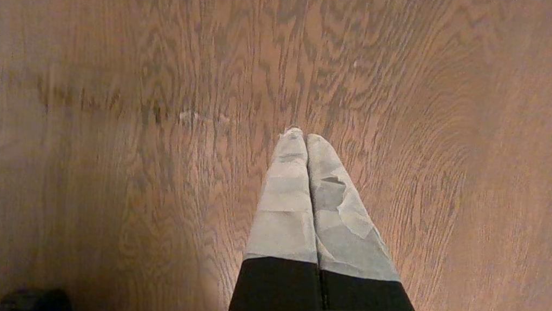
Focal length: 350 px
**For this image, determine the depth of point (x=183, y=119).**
About 52.9 cm from the camera.

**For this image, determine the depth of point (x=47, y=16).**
About 50.1 cm from the camera.

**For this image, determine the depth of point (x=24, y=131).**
About 52.3 cm from the camera.

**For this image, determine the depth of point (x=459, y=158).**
About 55.3 cm from the camera.

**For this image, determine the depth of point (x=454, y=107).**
About 54.1 cm from the camera.

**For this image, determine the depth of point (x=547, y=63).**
About 53.8 cm from the camera.

